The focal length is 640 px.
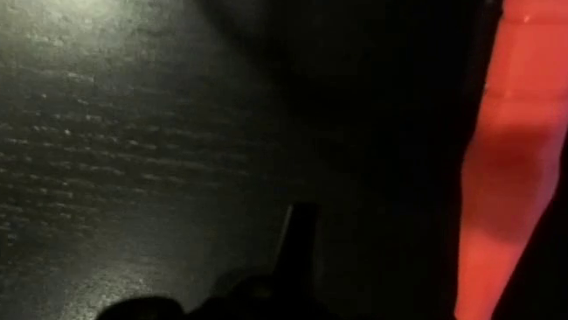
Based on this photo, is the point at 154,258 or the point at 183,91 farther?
the point at 154,258

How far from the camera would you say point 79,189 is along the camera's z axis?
0.699 feet

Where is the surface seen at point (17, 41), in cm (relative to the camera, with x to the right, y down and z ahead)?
(-7.5, -3.4, 19.6)

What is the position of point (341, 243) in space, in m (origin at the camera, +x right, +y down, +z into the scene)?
(0.019, 0.027, 0.208)

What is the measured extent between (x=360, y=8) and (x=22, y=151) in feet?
0.370

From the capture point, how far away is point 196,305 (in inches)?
8.90

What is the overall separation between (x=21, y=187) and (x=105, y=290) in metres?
0.044

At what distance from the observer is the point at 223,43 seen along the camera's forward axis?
7.38 inches

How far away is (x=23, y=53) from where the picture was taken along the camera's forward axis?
197 mm

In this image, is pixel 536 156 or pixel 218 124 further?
pixel 218 124

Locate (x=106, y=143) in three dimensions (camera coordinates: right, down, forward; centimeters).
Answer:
(-5.3, -0.5, 20.5)

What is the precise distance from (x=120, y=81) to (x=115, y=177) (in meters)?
0.032

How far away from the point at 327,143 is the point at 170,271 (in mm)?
70

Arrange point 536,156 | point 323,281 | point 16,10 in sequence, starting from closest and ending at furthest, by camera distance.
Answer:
point 536,156
point 16,10
point 323,281

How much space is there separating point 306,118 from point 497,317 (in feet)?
0.311

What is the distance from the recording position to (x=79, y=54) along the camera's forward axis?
195 mm

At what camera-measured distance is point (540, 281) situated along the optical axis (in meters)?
0.204

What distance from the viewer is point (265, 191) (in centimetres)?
20.5

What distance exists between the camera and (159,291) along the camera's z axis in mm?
226

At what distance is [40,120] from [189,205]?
0.051 m

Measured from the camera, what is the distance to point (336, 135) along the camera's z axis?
0.637 ft

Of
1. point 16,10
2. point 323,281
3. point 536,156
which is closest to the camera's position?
point 536,156
